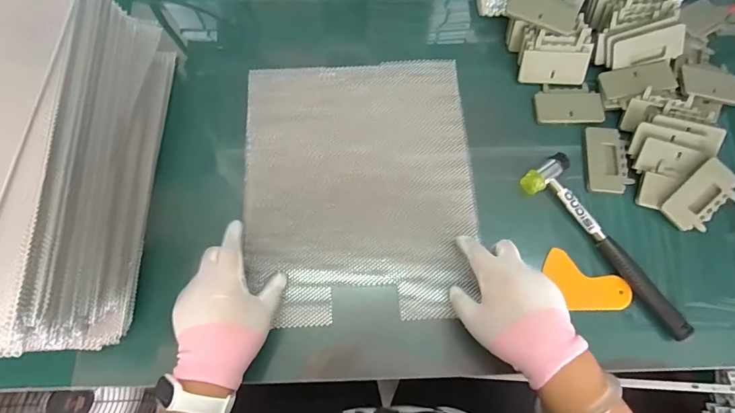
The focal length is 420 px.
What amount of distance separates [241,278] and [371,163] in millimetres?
211

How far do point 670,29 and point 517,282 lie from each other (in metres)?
0.386

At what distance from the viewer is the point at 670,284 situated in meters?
0.732

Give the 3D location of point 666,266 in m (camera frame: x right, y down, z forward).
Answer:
(0.522, 0.104, 0.735)

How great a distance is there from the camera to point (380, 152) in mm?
535

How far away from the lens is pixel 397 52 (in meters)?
0.696

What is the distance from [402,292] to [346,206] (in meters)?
0.123

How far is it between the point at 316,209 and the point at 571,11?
0.401 m

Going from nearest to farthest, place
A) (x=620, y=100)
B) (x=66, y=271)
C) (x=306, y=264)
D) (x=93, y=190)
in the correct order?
(x=66, y=271) < (x=93, y=190) < (x=306, y=264) < (x=620, y=100)

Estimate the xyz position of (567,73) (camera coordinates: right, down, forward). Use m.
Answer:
(0.260, -0.173, 0.549)

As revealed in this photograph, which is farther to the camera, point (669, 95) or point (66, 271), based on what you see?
point (669, 95)

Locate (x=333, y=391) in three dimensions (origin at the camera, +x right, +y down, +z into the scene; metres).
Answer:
(-0.057, 0.308, 0.701)

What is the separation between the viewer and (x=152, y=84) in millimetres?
506

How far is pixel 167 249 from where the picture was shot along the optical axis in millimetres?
695

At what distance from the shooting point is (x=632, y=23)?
53.1 cm

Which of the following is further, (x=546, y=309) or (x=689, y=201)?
(x=689, y=201)

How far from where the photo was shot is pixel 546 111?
539 mm

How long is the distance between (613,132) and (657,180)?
79mm

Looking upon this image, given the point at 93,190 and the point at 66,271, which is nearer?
the point at 66,271

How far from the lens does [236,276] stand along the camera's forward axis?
422 mm

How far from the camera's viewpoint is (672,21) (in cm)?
52.4

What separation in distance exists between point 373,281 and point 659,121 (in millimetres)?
405

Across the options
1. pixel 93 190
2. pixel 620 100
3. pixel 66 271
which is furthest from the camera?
pixel 620 100
